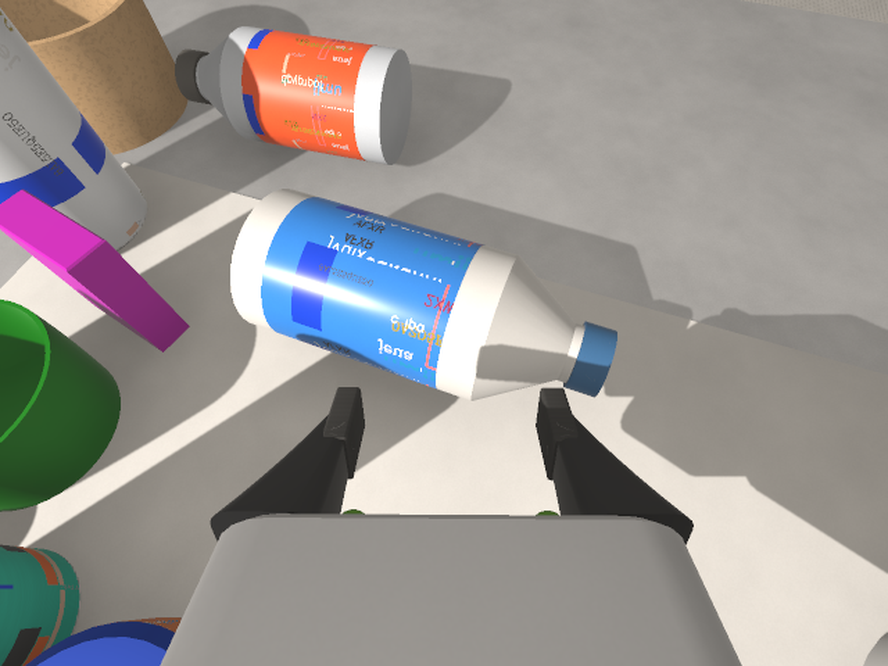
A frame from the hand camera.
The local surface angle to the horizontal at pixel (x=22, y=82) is 90 degrees.
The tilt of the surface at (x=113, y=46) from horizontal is 90 degrees.
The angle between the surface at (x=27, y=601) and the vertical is 0 degrees.
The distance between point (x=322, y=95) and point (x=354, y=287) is 14cm.
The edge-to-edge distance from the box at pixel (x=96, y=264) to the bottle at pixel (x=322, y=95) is 11cm.
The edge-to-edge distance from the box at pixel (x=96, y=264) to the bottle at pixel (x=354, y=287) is 4cm.
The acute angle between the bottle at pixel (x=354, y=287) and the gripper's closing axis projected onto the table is 20 degrees.
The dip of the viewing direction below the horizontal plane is 61 degrees.
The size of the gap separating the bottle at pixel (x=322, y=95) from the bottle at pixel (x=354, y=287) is 6cm.
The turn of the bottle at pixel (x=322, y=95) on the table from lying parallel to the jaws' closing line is 14 degrees.
